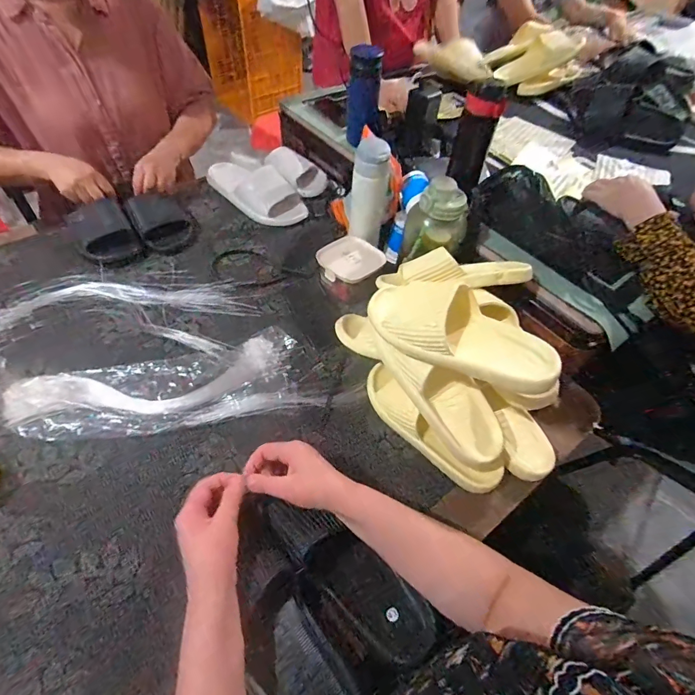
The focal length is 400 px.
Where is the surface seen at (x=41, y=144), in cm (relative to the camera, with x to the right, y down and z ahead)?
(-64.0, -42.5, 83.8)

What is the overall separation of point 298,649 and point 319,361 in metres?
0.380

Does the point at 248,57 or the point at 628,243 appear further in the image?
the point at 248,57

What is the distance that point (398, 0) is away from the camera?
109.5 cm

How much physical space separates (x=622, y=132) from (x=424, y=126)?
0.524 meters

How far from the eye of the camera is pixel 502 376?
1.590 ft

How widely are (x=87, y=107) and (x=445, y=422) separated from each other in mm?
956

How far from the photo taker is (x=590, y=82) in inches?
40.71

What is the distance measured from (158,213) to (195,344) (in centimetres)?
34.1

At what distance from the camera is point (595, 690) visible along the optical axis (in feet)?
0.744

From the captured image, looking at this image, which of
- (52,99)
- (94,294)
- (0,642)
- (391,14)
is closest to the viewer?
(0,642)

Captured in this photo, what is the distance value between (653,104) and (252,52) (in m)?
2.167

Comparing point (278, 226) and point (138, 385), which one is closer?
point (138, 385)

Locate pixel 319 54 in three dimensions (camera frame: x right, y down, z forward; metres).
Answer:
(-0.083, -0.876, 1.197)

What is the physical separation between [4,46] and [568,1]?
2.115m

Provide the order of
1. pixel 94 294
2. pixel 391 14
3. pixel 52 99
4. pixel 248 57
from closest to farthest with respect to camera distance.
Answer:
pixel 94 294 → pixel 52 99 → pixel 391 14 → pixel 248 57

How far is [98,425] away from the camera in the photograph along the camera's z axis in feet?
1.854

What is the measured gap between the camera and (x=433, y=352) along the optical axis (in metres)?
0.502

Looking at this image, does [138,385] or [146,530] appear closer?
[146,530]

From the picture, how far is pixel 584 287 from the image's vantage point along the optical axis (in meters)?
0.681

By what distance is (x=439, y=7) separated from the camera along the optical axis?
3.728 feet

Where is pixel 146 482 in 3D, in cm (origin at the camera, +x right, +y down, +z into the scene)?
(-26.8, 17.9, 53.2)

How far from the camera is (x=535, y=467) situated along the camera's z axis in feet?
1.813
